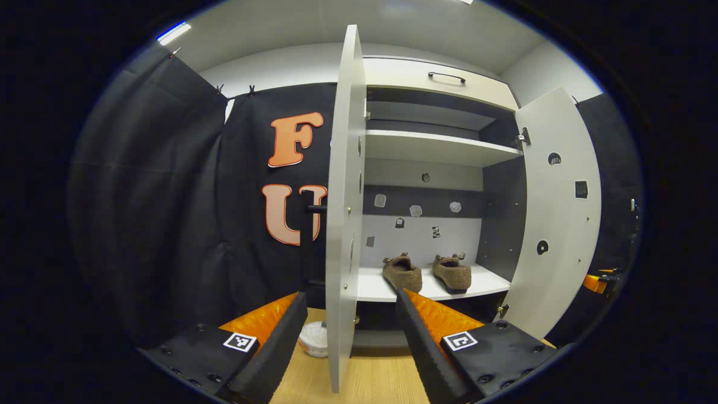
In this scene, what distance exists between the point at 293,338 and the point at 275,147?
0.898 meters

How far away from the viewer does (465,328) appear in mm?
73

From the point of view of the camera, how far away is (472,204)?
670 mm

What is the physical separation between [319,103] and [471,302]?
1.257 meters

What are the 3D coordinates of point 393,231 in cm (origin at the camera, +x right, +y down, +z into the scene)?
(12.8, 12.2, 69.1)

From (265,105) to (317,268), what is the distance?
1001 mm

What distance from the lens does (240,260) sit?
0.777 meters

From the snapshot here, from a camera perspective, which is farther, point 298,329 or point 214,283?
point 214,283

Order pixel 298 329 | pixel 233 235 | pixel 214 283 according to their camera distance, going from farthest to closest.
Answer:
pixel 233 235
pixel 214 283
pixel 298 329

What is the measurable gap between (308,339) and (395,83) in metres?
0.910

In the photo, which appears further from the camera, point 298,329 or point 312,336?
point 312,336

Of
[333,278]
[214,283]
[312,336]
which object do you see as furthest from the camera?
[214,283]

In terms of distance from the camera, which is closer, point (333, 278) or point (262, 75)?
point (333, 278)

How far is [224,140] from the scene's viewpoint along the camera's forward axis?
758mm

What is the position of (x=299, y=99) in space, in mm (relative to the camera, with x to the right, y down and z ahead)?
(-304, -612, 836)

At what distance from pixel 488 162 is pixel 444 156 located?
0.190 m

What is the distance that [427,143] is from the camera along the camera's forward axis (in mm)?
497

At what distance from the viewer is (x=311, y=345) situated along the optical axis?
1.423 feet

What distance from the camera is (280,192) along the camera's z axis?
80.7cm

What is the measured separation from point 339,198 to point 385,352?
0.590 m

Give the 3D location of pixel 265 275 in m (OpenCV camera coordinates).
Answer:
(-0.479, 0.425, 0.834)

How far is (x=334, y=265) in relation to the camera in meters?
0.181

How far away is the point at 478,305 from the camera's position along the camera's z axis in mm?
571
